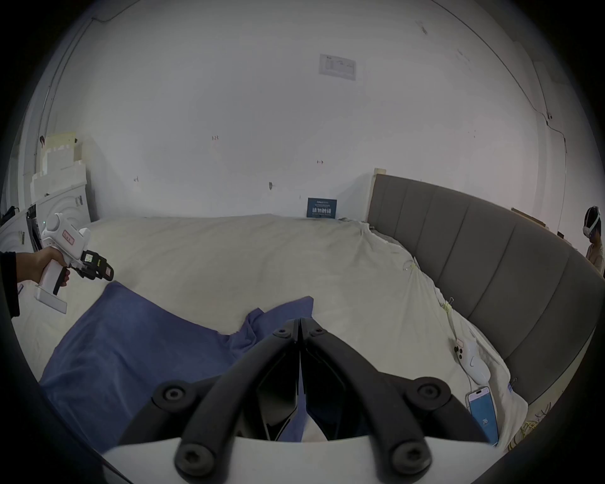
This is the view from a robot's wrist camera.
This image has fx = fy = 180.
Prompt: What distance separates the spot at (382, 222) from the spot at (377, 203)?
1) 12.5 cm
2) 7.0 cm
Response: 1) 12.5 cm

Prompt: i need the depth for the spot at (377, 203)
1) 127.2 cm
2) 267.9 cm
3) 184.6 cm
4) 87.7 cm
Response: 4) 87.7 cm

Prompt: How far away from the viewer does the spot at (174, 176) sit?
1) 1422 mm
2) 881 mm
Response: 2) 881 mm

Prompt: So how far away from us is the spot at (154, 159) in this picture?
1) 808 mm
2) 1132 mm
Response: 1) 808 mm

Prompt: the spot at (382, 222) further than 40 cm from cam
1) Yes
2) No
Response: 1) Yes

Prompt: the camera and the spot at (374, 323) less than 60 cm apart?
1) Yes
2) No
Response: 1) Yes

